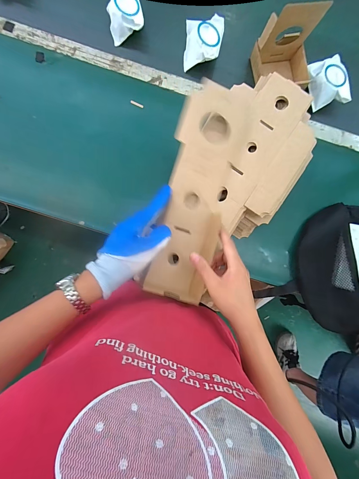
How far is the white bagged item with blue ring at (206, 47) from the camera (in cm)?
55.0
